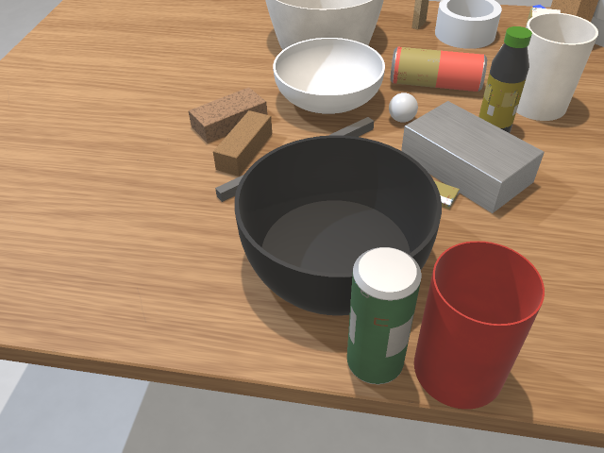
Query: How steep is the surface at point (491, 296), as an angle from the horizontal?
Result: 90 degrees
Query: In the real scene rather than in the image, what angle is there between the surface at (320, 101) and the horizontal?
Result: 83 degrees
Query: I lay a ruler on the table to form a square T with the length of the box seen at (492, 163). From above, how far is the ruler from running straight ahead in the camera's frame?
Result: 49 degrees
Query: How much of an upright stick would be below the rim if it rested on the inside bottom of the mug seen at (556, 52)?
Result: 11.4 cm
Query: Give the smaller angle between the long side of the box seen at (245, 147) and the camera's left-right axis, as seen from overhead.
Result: 66 degrees
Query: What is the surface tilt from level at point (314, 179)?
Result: 74 degrees
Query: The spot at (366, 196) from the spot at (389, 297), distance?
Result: 26.4 cm
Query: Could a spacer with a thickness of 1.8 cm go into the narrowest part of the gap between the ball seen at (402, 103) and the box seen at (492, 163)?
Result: yes
